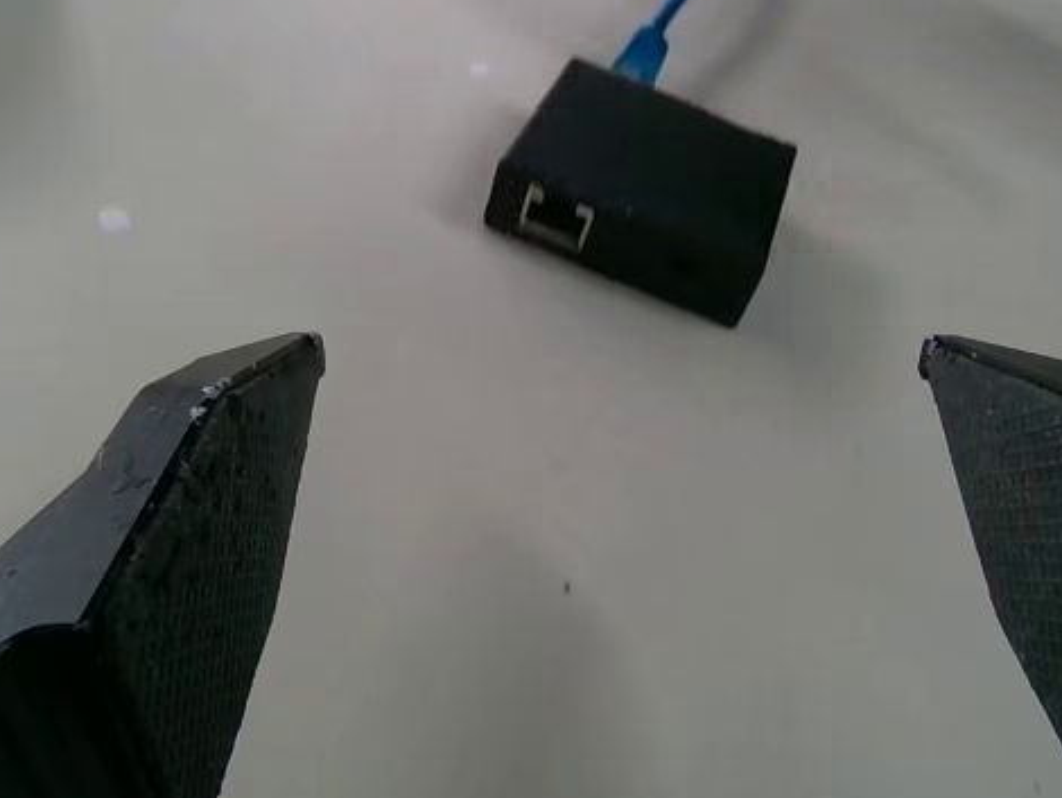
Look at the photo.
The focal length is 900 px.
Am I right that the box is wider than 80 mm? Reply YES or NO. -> NO
